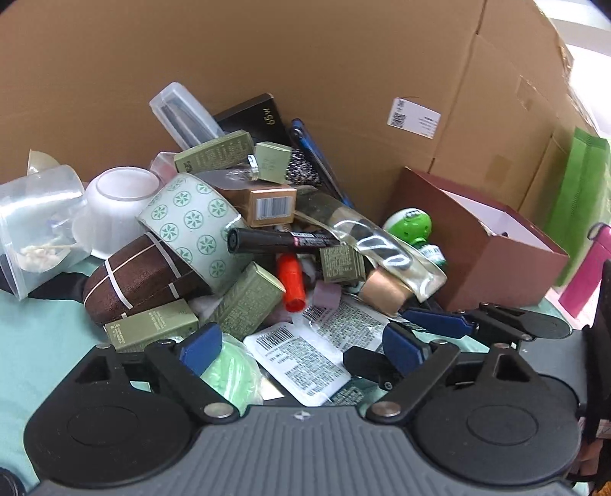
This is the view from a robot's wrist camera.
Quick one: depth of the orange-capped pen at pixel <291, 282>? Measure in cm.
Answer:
The camera is separated from the orange-capped pen at pixel <291, 282> by 17.0 cm.
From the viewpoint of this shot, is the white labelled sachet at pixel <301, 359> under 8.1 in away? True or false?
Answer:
true
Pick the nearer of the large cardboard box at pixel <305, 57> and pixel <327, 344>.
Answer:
In the comparison between the large cardboard box at pixel <305, 57> and pixel <327, 344>, the closer to the camera is pixel <327, 344>.
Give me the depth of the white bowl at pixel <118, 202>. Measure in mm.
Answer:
The white bowl at pixel <118, 202> is at a depth of 190 mm.
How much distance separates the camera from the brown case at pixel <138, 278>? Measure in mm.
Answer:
Along the camera's viewing axis, the brown case at pixel <138, 278> is 153 mm out.
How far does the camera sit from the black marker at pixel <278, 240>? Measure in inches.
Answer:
The camera is separated from the black marker at pixel <278, 240> by 6.7 in.
